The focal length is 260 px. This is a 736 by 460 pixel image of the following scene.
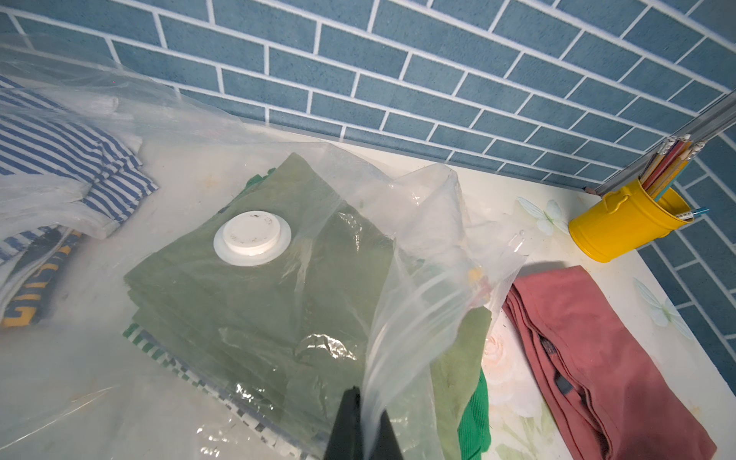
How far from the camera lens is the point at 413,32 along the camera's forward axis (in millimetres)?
327

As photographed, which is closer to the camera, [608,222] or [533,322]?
[533,322]

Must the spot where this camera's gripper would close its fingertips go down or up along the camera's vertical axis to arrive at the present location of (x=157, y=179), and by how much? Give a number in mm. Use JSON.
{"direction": "up", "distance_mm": 110}

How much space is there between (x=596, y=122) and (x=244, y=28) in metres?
0.588

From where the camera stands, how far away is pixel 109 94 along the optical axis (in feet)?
1.047

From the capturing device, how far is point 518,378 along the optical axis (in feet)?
0.973

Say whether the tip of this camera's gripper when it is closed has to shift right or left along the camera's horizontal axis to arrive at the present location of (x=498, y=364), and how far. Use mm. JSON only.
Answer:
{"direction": "right", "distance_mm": 161}

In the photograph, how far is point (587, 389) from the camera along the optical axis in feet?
0.927

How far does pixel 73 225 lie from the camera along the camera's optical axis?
9.01 inches

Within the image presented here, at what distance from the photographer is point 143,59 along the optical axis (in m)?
0.327

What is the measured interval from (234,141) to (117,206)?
15.1 centimetres

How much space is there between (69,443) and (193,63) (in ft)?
1.247

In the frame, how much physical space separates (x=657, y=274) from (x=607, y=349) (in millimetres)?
363

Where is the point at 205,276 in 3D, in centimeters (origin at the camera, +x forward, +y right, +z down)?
(18.3, -11.0, 2.7)

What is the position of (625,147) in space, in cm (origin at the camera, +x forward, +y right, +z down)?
(51.3, 53.1, -16.6)

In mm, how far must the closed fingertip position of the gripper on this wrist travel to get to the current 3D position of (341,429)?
25

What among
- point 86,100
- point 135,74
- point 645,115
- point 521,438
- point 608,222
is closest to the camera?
point 521,438

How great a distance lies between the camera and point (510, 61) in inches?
14.37

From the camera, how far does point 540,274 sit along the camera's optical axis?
352 millimetres

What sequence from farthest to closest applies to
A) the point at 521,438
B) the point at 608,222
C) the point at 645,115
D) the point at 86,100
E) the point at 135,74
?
the point at 645,115 > the point at 608,222 > the point at 135,74 > the point at 86,100 > the point at 521,438

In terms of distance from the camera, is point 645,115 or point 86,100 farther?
point 645,115

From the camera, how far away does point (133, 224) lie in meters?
0.259

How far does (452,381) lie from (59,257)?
34.6 cm

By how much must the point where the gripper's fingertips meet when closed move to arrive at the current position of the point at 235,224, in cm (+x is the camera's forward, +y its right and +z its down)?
(10.6, -9.7, -5.9)

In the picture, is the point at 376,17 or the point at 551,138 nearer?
the point at 376,17

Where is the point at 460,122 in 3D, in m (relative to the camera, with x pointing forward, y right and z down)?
(0.441, 0.172, -0.181)

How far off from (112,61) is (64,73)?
0.050 meters
